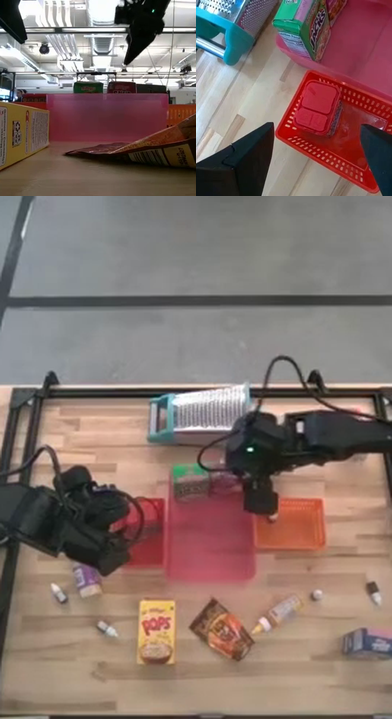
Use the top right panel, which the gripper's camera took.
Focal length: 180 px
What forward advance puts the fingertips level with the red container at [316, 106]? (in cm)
10.8 centimeters.
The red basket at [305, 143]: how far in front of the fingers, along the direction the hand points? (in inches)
5.4 inches.
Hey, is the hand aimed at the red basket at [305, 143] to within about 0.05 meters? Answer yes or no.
No.
